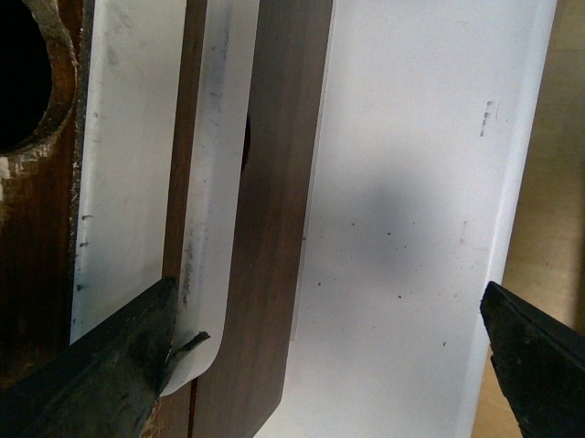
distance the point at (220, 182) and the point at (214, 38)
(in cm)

Somewhere around 3.5 centimetres.

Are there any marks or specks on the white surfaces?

Yes, there are small dark specks and scuffs on them.

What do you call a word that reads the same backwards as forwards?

A palindrome

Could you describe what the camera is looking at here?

This is a close, tilted view of white panels with rounded corners set alongside dark brown wood-grained surfaces. The white surfaces have small dark specks and scuffs, and a dark round opening shows at the upper left. Two dark gripper fingers reach in from the lower edges, and a lighter wood-toned surface runs down the right side.

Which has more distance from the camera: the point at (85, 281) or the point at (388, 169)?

The point at (388, 169), I'd say.

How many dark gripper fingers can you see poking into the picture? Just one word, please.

Two

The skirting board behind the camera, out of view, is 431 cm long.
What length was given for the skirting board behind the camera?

The skirting board is given as 431 cm long.

